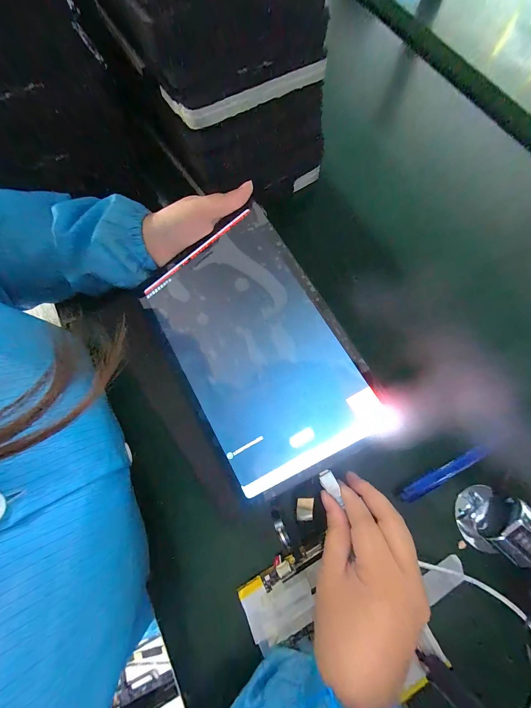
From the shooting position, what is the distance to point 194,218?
244 millimetres

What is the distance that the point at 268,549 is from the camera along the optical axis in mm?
235

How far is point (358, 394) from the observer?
20.8 centimetres

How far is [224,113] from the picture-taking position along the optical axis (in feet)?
0.79

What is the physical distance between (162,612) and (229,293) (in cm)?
27.8

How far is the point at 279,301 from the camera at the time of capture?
0.23 m

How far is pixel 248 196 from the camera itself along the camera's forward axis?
246 mm

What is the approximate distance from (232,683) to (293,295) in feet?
1.01

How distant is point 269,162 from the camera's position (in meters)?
0.30

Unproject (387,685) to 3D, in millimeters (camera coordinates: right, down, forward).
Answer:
(68, 186, 148)

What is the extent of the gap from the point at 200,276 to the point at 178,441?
0.511 ft

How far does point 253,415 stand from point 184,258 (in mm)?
168

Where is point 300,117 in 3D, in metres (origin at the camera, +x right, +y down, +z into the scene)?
(0.036, -0.241, 0.269)

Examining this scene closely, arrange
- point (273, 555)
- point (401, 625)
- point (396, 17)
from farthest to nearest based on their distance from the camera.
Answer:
point (396, 17) → point (273, 555) → point (401, 625)

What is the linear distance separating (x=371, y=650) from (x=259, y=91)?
0.42 metres

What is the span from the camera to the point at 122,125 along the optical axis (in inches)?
9.86

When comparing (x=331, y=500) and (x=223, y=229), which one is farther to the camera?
(x=223, y=229)

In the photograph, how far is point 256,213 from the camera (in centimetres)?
24.6

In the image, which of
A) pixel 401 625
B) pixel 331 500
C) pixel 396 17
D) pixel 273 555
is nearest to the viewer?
pixel 401 625

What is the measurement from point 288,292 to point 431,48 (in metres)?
0.55

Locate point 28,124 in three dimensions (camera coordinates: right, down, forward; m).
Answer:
(-0.210, -0.204, 0.235)

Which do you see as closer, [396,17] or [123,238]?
[123,238]

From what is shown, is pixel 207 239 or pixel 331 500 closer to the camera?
pixel 331 500
